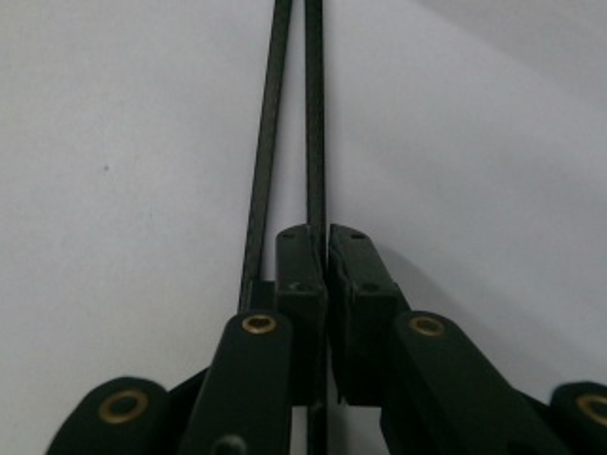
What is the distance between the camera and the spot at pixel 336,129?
It's about 5.0 inches away.

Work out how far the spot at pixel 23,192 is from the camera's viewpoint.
Roughly 4.7 inches.

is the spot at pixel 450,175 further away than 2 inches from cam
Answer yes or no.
Yes.

